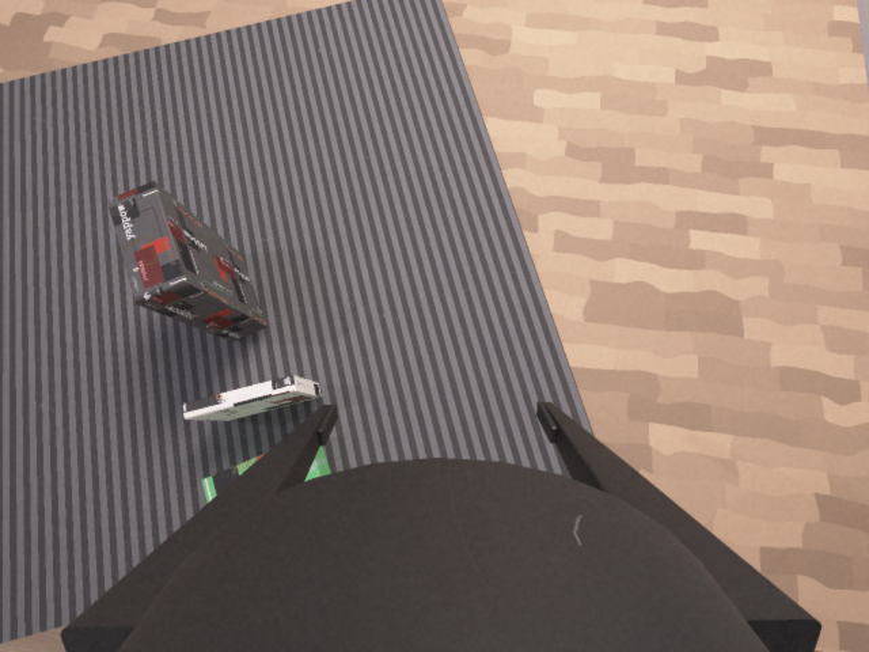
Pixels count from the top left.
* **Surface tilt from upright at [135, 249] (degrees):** 90 deg
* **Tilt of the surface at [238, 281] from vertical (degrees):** 0 deg
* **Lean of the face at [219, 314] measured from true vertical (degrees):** 0 deg
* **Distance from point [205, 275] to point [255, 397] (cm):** 7.5 cm
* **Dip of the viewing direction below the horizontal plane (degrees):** 76 deg
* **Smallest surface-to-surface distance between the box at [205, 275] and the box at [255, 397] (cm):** 4.5 cm
